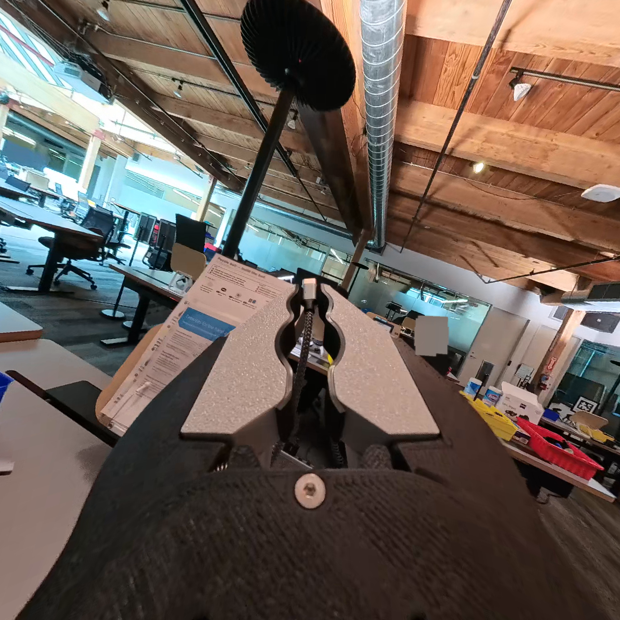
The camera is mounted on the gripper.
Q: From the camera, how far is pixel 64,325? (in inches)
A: 94.5
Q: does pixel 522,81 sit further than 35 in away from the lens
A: yep
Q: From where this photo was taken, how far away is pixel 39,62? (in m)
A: 4.230
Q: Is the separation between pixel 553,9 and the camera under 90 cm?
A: nope
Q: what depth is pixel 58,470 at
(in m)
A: 0.489
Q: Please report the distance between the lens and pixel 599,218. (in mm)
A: 3447
